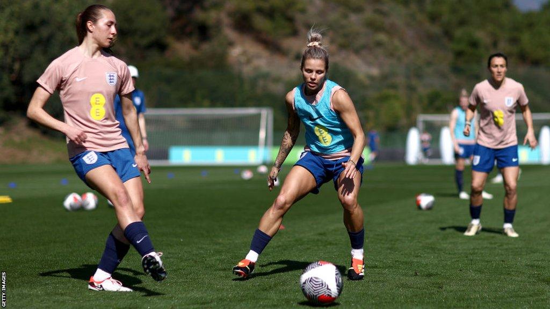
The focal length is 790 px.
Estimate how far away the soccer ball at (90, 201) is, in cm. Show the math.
Opposite edges: (89, 191), (89, 210)
True size ≈ 32.7 cm
Size in pixels = 210 - 191 = 19 px
Depth = focal length * true size / size in pixels = 790 * 32.7 / 19 = 1359.6 cm
